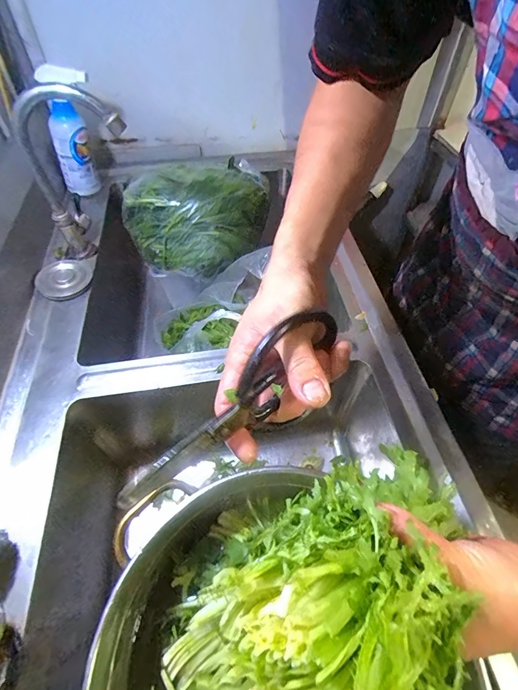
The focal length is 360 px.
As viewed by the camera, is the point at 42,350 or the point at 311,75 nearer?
the point at 42,350

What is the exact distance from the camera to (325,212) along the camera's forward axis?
13.33 inches

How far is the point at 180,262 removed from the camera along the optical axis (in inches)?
28.73

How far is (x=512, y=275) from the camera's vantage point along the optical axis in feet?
1.26

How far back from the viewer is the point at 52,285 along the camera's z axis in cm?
58.1

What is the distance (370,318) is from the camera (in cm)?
55.0

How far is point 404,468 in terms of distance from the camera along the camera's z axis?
28.8cm

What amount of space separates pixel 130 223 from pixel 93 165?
0.537 feet

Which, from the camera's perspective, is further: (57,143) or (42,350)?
(57,143)

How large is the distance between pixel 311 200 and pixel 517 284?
0.830 feet

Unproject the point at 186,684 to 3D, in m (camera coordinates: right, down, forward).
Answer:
(-0.077, 0.360, 0.394)

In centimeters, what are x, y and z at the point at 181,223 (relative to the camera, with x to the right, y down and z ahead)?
(-15.3, -24.1, 69.5)

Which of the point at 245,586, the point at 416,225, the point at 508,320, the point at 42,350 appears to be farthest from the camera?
the point at 416,225

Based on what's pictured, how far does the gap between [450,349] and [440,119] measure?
2.176ft

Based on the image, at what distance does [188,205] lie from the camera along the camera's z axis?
68.3 cm

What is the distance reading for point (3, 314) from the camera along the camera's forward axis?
1.665ft

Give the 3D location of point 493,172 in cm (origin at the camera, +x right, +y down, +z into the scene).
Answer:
(21.1, -15.6, 31.0)

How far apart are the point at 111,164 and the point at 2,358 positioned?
543mm

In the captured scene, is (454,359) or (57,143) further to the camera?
(57,143)

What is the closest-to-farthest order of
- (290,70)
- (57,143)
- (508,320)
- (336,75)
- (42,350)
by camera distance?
(336,75), (508,320), (42,350), (57,143), (290,70)

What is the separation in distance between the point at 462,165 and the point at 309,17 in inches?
23.27

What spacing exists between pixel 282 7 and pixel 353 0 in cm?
50.9

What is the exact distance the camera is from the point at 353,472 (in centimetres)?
29.0
